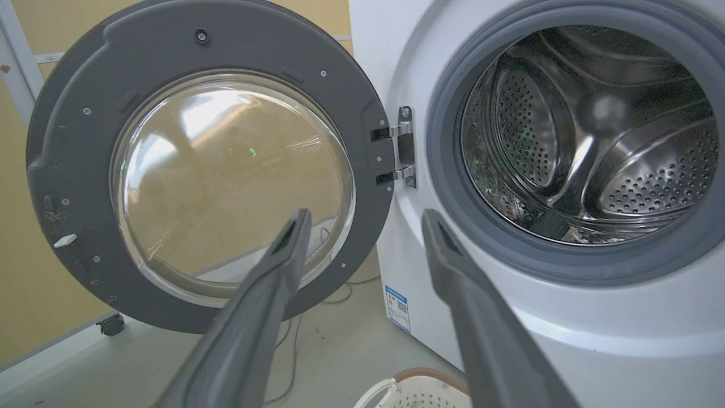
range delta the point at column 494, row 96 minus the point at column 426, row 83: 12.2 in
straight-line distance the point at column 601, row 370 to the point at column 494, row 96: 24.9 in
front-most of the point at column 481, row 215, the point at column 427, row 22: the point at column 427, row 22
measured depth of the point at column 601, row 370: 13.4 in
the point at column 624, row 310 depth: 12.4 in
